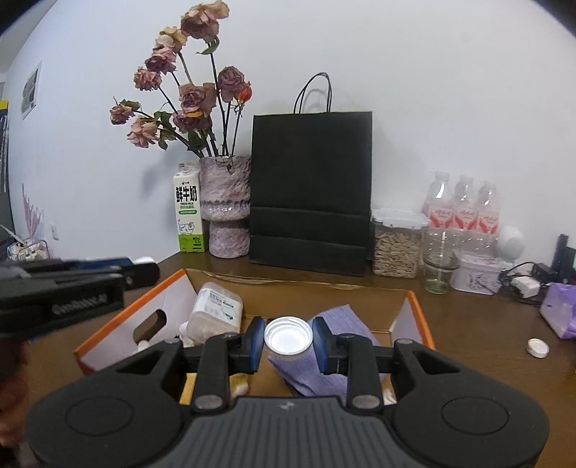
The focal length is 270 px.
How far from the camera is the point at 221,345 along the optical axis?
90 millimetres

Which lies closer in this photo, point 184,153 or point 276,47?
point 276,47

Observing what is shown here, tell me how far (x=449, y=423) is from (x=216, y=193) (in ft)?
1.99

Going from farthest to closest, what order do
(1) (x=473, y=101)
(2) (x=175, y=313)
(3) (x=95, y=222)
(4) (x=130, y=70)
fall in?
(3) (x=95, y=222) > (4) (x=130, y=70) > (1) (x=473, y=101) > (2) (x=175, y=313)

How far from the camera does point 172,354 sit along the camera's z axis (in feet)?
0.26

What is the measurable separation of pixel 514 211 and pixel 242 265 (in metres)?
0.70

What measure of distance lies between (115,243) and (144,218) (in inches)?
9.90

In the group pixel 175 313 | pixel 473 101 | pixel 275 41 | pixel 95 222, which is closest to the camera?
pixel 175 313

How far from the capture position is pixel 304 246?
0.57 meters

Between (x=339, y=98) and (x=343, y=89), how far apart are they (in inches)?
0.95

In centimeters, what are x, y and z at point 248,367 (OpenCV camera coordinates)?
(-1.5, 4.0, 9.3)

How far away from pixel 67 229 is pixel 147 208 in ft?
2.44

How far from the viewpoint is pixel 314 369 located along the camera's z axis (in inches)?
8.87

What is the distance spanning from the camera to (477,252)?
0.50m

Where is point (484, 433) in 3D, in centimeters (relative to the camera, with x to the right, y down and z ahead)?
(4.1, 3.7, 3.6)

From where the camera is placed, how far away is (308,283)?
14.23 inches

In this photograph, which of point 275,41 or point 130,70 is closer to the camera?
point 275,41

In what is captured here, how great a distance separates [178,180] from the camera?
63.2 centimetres

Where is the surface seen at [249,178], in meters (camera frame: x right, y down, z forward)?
(-0.092, -0.193, 0.608)

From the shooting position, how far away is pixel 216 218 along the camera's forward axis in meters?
0.60

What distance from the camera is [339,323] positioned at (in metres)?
0.28

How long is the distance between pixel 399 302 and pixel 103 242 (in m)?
1.18

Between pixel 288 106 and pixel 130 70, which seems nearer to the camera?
pixel 288 106
